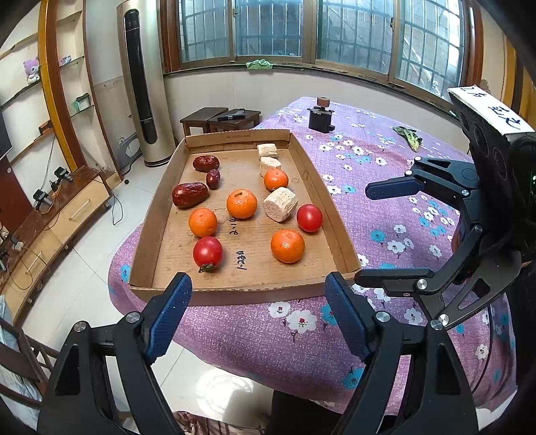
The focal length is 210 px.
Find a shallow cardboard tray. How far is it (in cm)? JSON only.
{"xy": [166, 242], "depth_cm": 22.7}
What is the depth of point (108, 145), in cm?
142.0
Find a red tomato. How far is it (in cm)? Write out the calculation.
Position in the image: (310, 215)
Edges: (309, 204), (309, 232)
Apparent size = 232 - 204 = 28 px
Physical size ≈ 3.1 cm
Depth = focal length × physical size / apparent size = 210 × 3.1 / 28 = 23.2 cm
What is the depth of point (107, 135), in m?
1.430
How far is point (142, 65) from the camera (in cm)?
114.0
